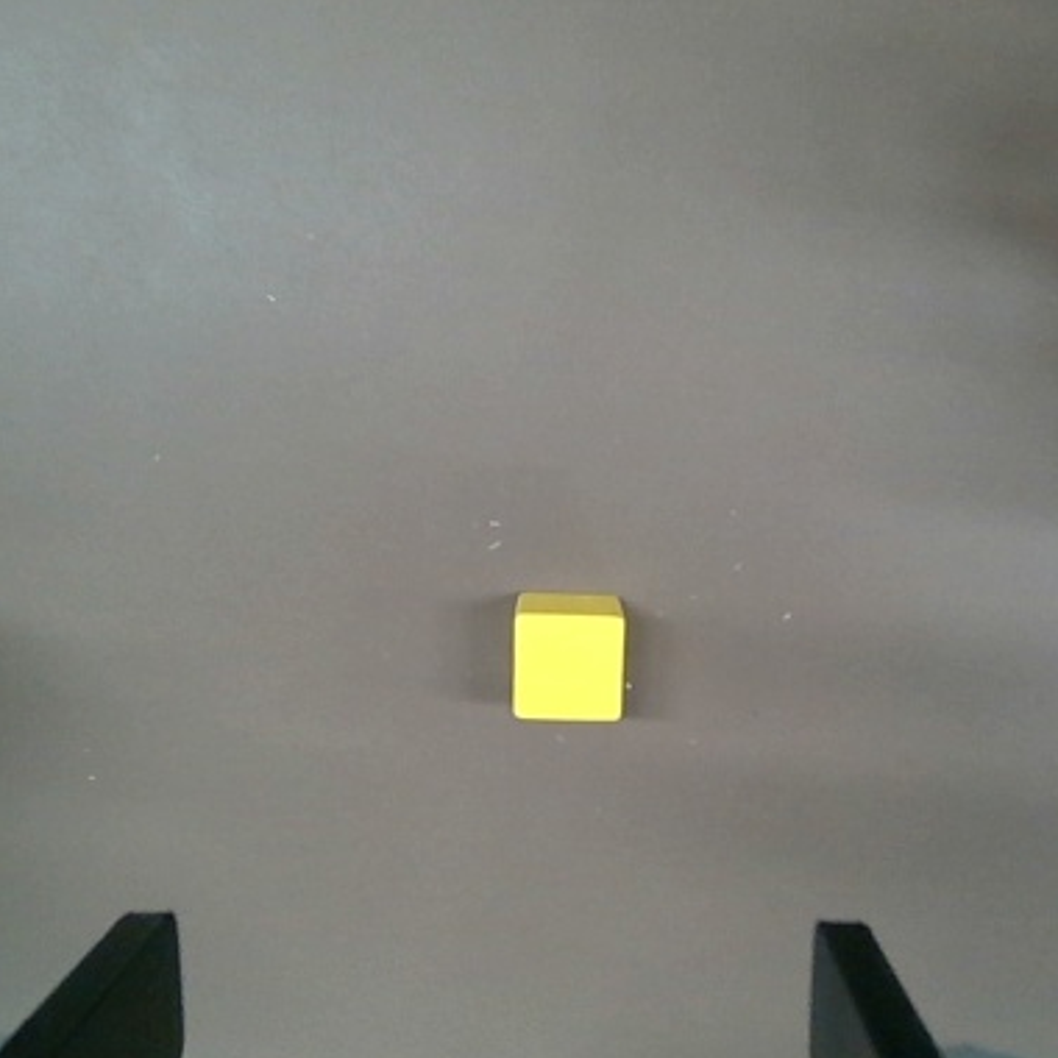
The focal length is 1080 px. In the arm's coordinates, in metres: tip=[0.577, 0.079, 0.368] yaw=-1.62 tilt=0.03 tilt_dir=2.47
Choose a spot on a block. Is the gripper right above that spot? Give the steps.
Block: pixel (566, 633)
Where the gripper would land: (560, 572)
Gap right in the image ≈ 0.003 m
Gap up in the image ≈ -0.021 m
Image right, in the arm's axes = (cos(yaw), sin(yaw)) = (cos(-1.62), sin(-1.62)) = (-0.049, -0.999)
Image up, in the arm's axes = (-sin(yaw), cos(yaw)) = (0.999, -0.049)
Move = gap right * image right + gap up * image up = 0.003 * (-0.049, -0.999) + (-0.021) * (0.999, -0.049) = (-0.021, -0.002) m
New position = tip + move = (0.577, 0.079) + (-0.021, -0.002) = (0.556, 0.077) m
Length of the move = sqrt((-0.021)^2 + (-0.002)^2) = 0.021 m
Lined up (within 0.02 m)? 0.021 >= 0.02, so no
